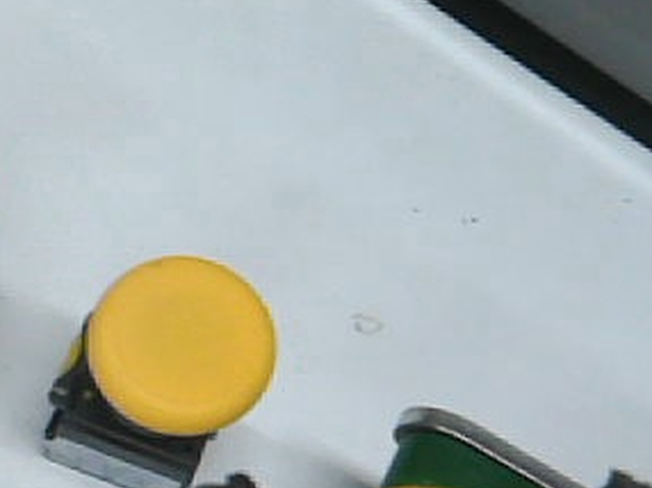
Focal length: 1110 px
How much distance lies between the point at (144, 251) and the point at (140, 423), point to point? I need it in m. 0.098 m
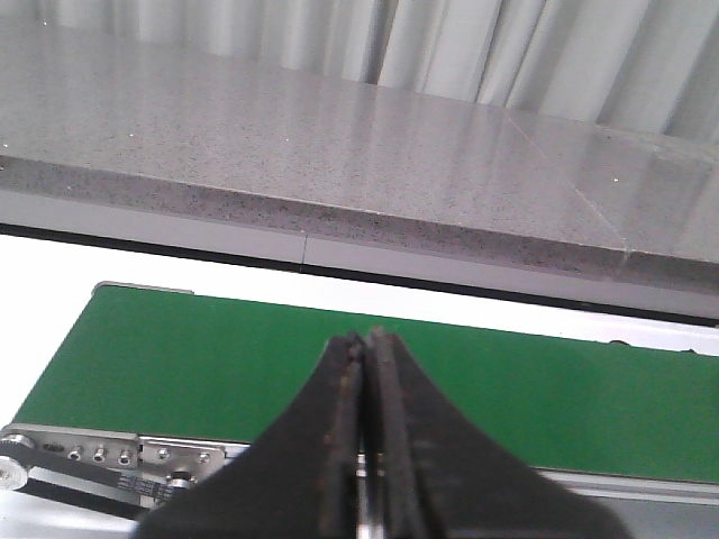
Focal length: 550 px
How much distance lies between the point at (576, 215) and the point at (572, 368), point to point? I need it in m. 0.306 m
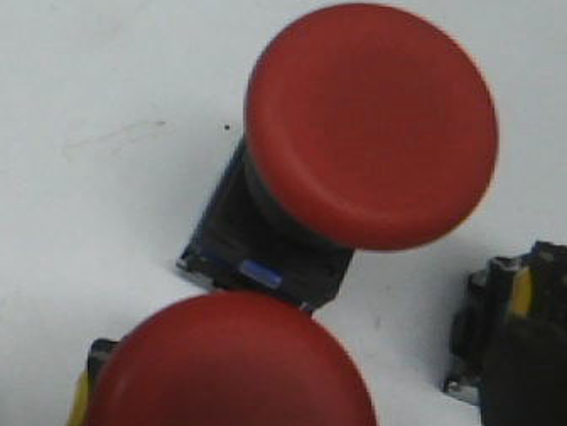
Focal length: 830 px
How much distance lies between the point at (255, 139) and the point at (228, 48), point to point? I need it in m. 0.090 m
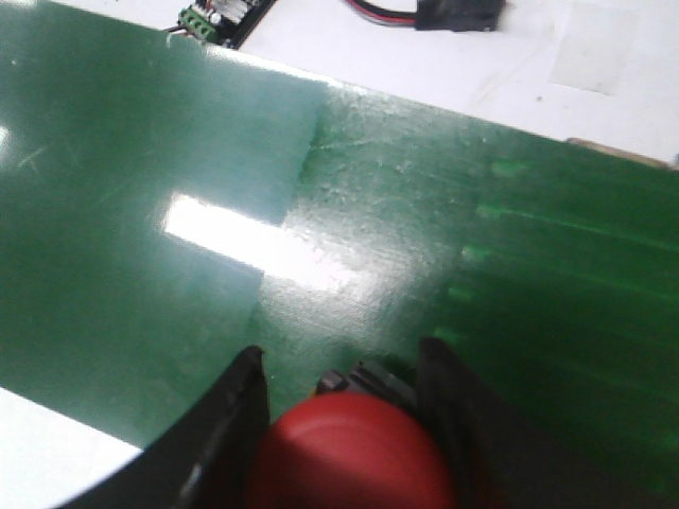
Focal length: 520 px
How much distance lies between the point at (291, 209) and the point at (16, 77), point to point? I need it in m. 0.127 m
